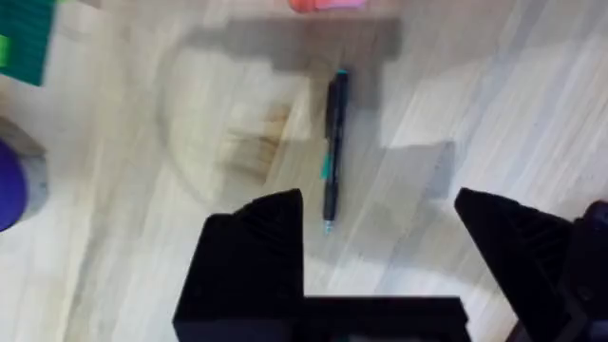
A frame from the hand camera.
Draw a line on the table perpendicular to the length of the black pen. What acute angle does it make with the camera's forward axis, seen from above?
86 deg.
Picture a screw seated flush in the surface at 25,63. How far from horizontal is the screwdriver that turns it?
88 deg.
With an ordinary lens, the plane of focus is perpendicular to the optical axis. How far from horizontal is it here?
14 deg.
